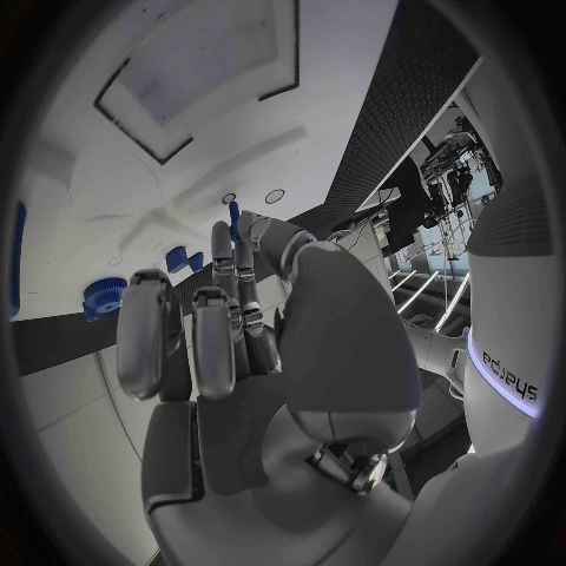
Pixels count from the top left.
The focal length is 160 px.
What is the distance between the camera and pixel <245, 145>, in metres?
Approximately 0.087 meters
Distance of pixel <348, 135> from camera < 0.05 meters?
No
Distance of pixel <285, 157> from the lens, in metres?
Approximately 0.116 meters
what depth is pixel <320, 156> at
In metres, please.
Approximately 0.134 meters
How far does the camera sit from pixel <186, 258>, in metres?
Approximately 0.161 meters
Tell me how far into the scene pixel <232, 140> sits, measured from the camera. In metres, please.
Approximately 0.080 meters
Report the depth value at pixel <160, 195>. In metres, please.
Approximately 0.089 meters
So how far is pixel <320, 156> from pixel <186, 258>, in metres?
Approximately 0.165 meters
